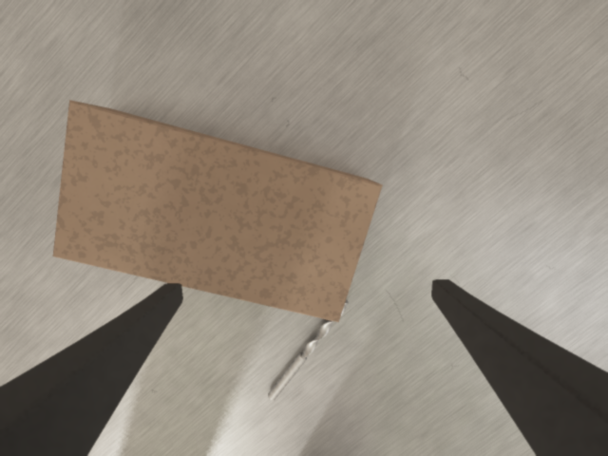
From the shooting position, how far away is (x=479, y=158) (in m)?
0.175

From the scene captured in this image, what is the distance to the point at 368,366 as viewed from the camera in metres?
0.202

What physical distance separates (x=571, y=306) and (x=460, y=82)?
14.4 cm

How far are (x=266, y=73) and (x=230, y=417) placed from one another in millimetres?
197

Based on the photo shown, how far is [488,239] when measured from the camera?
0.610ft

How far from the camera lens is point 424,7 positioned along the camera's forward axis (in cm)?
15.8

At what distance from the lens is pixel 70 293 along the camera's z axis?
185 millimetres

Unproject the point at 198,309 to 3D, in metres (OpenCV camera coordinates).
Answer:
(-0.059, 0.045, 0.190)

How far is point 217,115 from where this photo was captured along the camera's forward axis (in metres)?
0.166

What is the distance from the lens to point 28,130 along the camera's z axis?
0.165 m

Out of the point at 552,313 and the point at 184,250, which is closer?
the point at 184,250

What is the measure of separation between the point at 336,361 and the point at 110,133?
165 millimetres

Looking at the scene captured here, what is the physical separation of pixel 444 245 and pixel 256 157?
0.372 feet

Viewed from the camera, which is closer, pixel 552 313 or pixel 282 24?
pixel 282 24

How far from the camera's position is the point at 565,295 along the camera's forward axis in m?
0.195

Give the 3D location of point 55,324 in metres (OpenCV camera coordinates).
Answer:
(-0.138, 0.054, 0.189)
